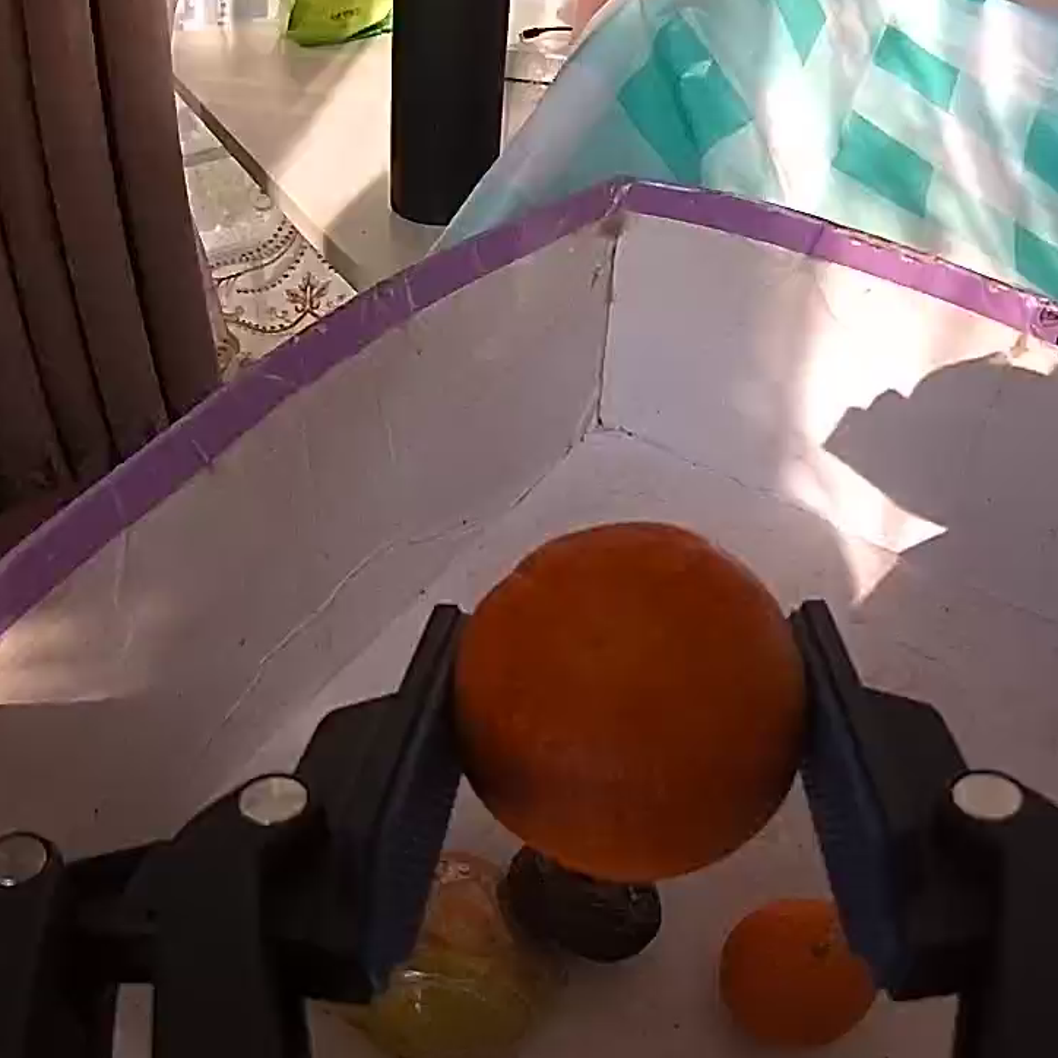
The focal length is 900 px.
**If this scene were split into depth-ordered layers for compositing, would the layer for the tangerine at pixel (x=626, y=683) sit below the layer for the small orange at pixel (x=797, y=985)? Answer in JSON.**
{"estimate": "no"}

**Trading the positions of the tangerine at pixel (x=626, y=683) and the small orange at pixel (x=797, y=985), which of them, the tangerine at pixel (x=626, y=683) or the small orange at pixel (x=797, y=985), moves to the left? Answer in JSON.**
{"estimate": "the small orange"}

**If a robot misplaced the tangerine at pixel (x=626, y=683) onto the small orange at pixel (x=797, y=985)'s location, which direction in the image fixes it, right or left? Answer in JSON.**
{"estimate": "left"}

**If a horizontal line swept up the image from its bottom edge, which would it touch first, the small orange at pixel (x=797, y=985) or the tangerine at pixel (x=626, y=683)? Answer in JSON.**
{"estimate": "the small orange"}

